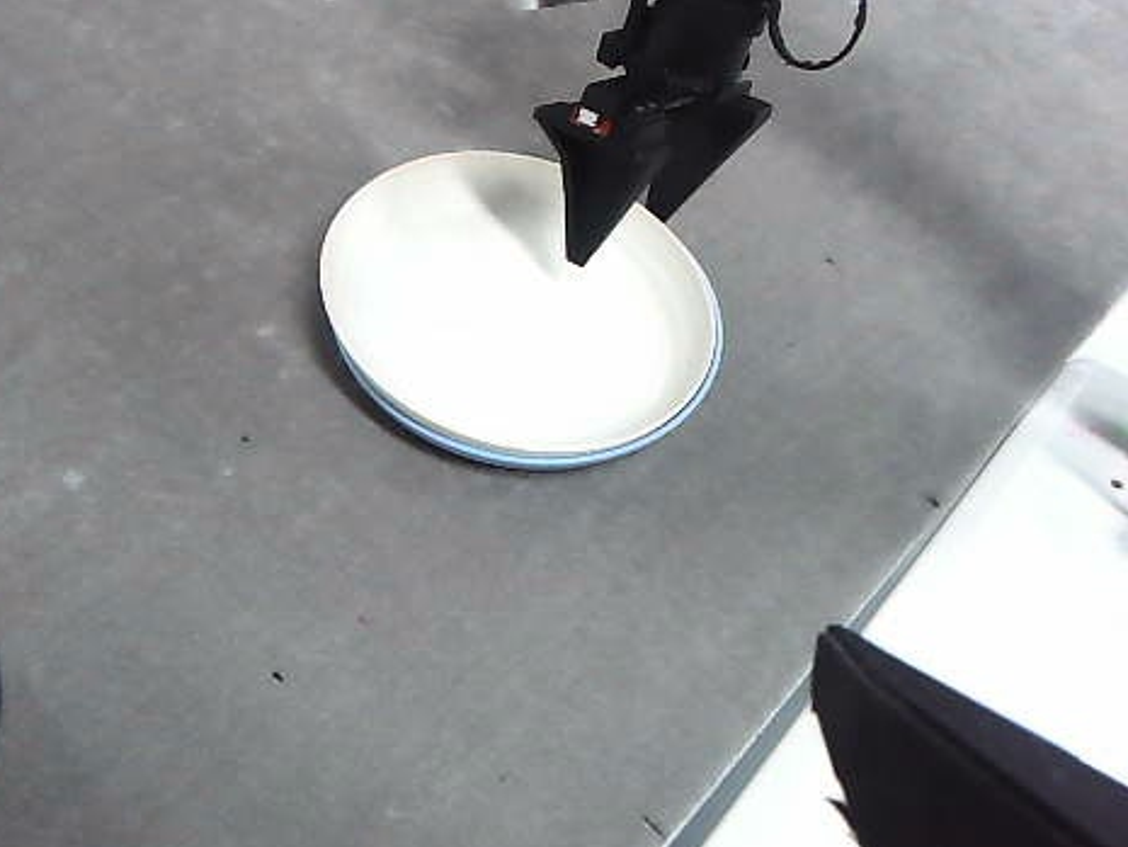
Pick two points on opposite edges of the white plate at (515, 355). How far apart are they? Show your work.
True size ≈ 20.2 cm
Edges: (336, 221), (694, 405)
Apparent size = √((694 - 336)² + (405 - 221)²) = 403 px
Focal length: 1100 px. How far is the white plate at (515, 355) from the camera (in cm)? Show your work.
Distance = focal length × true size / apparent size = 1100 × 20.2 / 403 = 55.1 cm
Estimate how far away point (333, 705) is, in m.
0.447
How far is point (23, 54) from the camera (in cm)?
69.0
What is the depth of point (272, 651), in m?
0.459
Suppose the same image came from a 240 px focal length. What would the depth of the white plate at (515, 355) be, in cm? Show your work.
Distance = focal length × true size / apparent size = 240 × 20.2 / 403 = 12.0 cm
